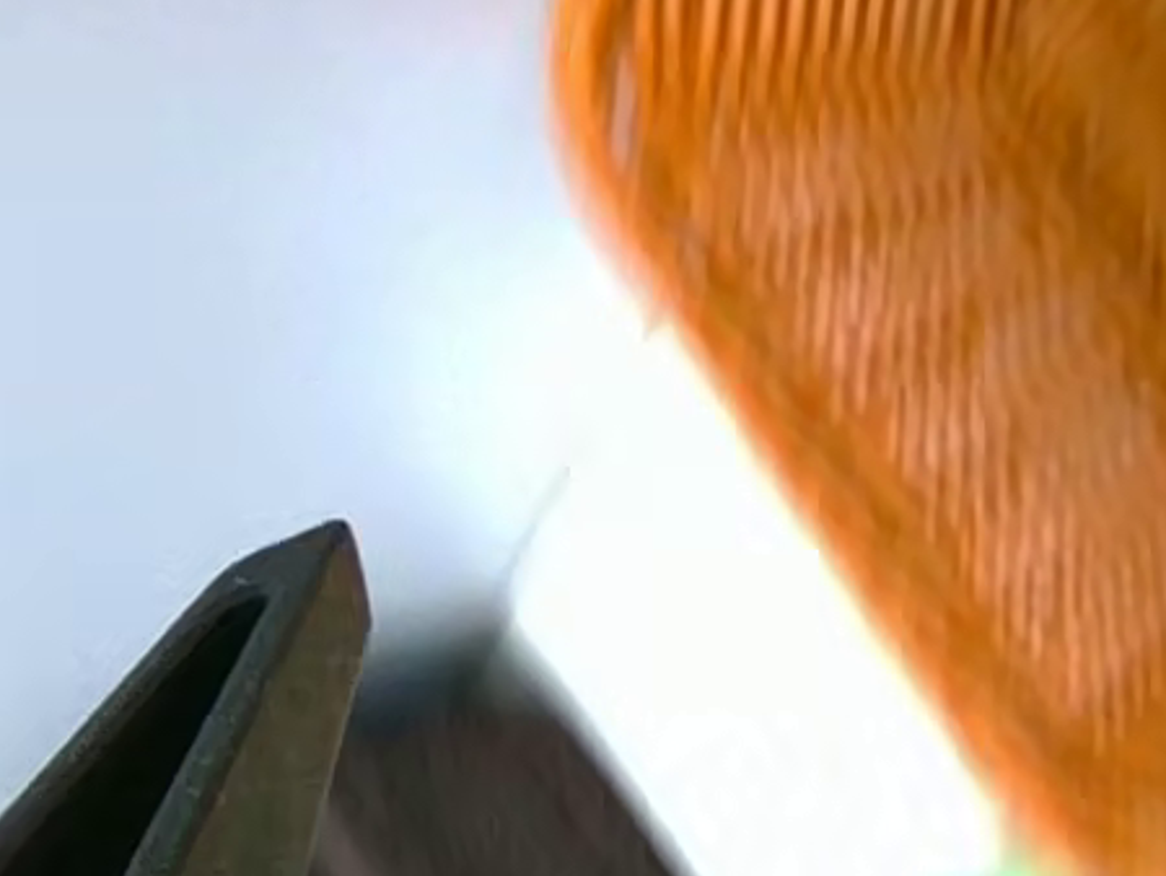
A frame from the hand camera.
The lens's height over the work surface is 27.8 centimeters.
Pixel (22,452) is 16.6 centimeters above the work surface.
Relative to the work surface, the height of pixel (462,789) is 6.0 centimeters.
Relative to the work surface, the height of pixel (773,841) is 0.0 centimeters.
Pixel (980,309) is 4.9 centimeters above the work surface.
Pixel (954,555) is 7.9 centimeters above the work surface.
